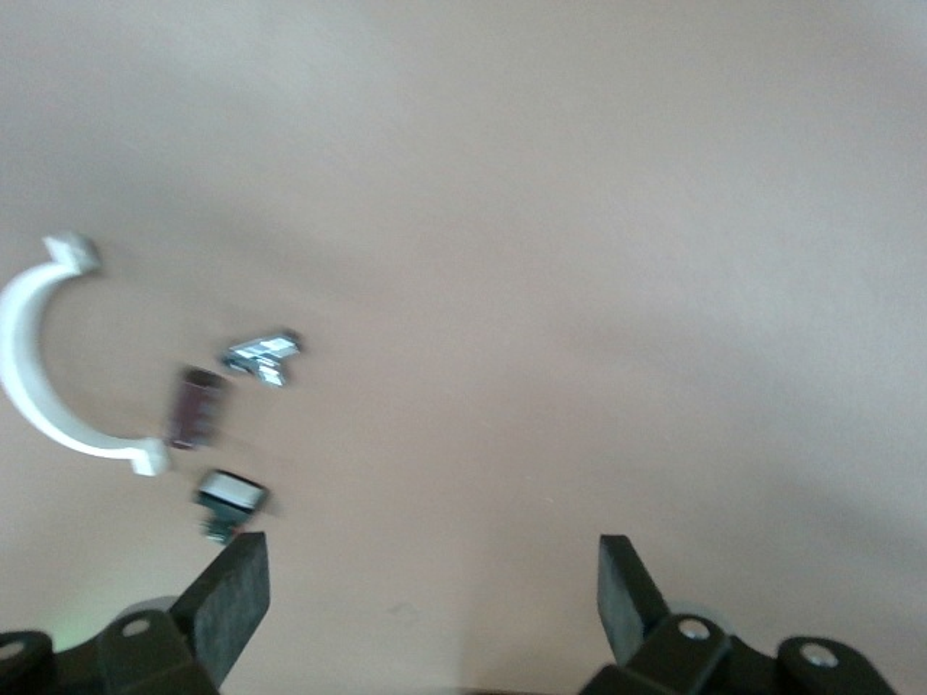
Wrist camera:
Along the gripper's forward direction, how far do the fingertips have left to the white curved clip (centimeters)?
27.3 cm
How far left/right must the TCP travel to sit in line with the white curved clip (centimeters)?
33.1 cm to the left
